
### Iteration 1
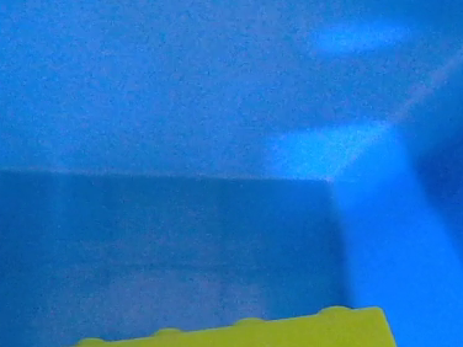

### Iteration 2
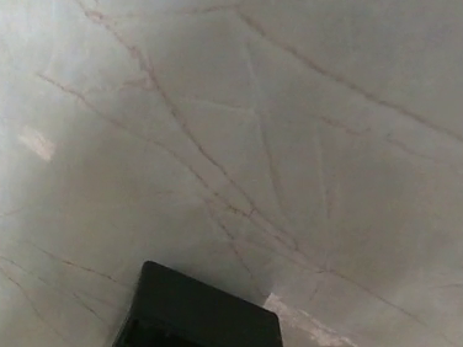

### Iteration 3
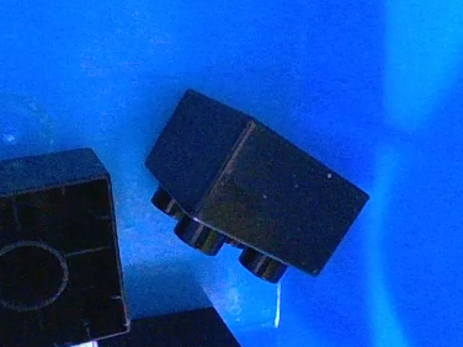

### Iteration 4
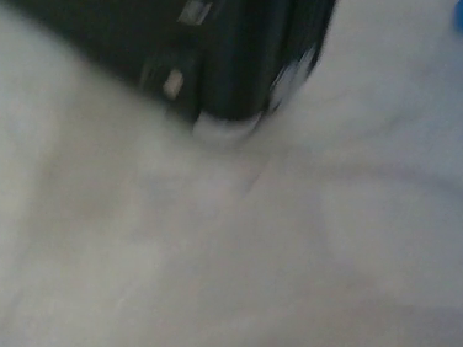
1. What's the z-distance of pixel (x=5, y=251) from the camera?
Approximately 14.7 centimeters.
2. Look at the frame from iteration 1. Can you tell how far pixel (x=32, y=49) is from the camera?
Approximately 12.4 centimeters.
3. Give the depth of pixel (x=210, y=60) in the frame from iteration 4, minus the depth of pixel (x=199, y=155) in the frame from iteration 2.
4.7 centimeters.
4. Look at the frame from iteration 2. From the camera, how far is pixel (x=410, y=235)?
Approximately 10.3 centimeters.
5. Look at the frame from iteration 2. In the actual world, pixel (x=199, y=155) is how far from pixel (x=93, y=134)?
Approximately 2.1 centimeters.
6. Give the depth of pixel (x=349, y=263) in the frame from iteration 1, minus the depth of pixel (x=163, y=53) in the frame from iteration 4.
2.5 centimeters.
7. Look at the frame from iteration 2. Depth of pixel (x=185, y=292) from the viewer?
Approximately 9.7 centimeters.
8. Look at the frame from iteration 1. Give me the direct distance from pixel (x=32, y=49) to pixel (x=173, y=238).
Approximately 7.8 centimeters.
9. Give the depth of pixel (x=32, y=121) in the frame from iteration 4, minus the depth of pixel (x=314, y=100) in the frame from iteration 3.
7.6 centimeters.
